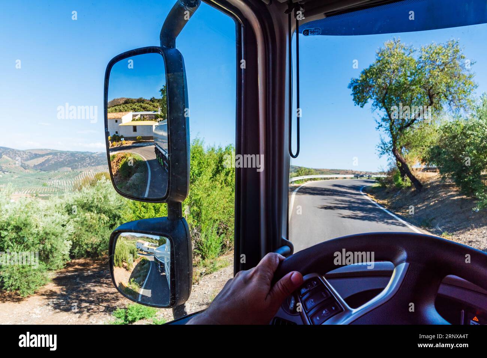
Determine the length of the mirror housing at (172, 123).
around 44.0 cm
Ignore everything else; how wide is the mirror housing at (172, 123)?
around 23.4 cm
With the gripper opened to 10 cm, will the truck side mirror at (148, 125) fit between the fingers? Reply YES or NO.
NO
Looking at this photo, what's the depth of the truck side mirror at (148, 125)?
around 97.9 cm
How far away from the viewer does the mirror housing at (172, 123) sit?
around 97.2 cm
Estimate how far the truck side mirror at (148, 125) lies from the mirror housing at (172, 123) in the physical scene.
around 7.0 cm
